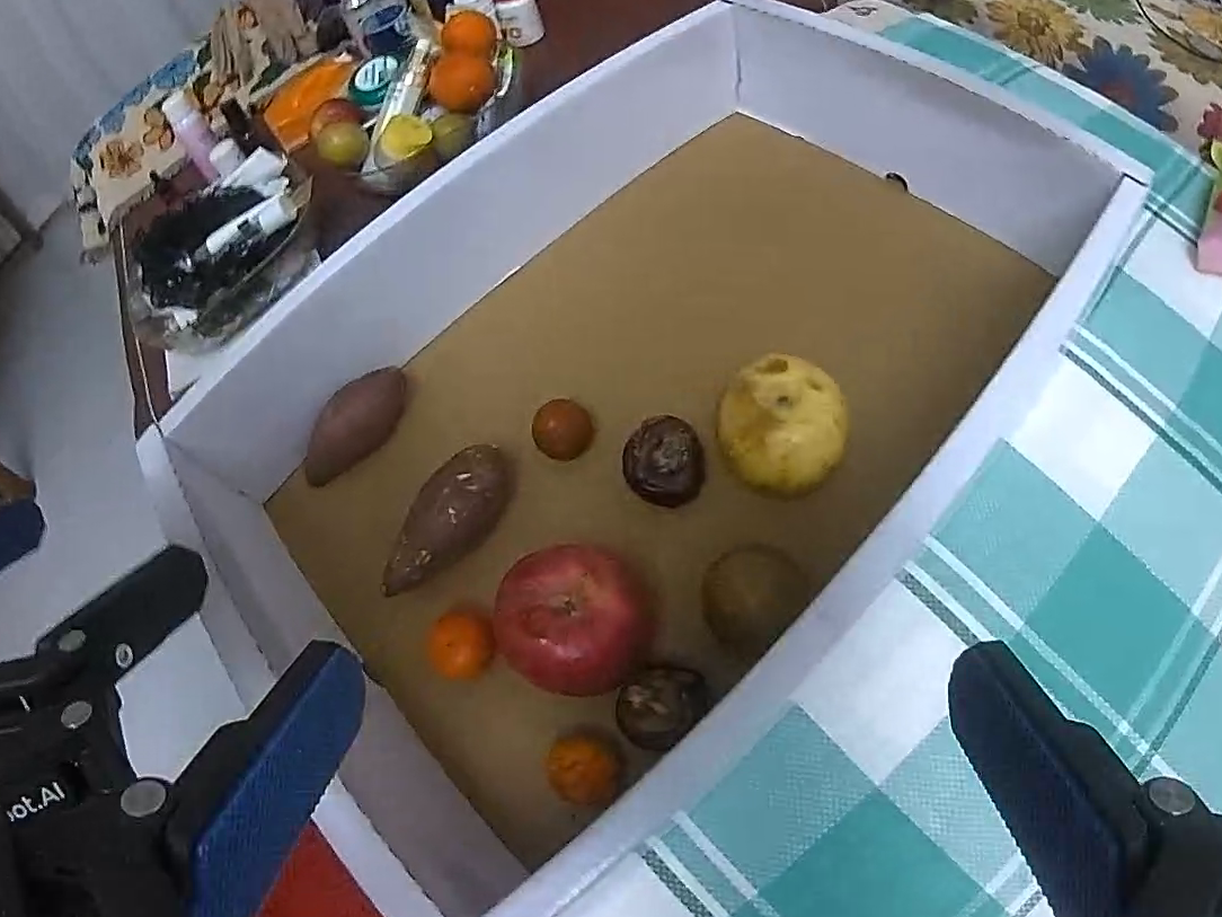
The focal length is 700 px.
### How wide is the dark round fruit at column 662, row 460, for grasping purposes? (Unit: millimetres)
My estimate is 41 mm.

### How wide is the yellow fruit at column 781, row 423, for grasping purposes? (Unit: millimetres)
My estimate is 61 mm.

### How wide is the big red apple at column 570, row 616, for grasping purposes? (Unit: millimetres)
My estimate is 67 mm.

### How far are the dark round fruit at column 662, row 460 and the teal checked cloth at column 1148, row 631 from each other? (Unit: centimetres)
Straight line: 26.8 cm.

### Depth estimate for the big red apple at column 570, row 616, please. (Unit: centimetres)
About 27.6 cm.

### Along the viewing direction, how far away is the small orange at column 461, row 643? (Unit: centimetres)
Close to 30.3 cm.

